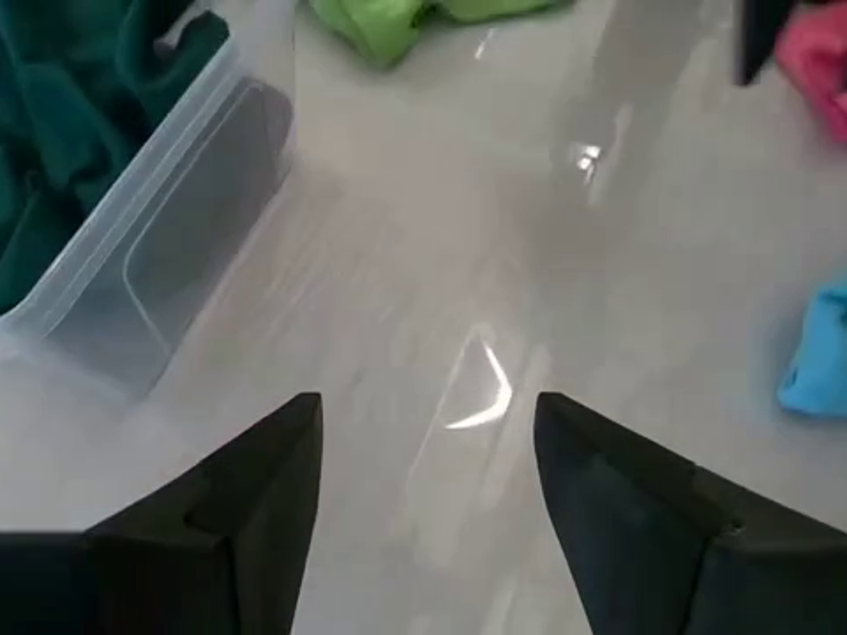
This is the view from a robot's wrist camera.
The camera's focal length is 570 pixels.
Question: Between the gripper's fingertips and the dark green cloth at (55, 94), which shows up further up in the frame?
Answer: the dark green cloth at (55, 94)

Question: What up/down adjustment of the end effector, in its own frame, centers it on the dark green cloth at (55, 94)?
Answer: up by 6.5 cm

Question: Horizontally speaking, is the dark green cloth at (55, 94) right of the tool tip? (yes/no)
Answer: no

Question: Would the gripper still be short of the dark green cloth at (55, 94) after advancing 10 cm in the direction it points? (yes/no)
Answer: yes

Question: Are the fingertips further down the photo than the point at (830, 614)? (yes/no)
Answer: no

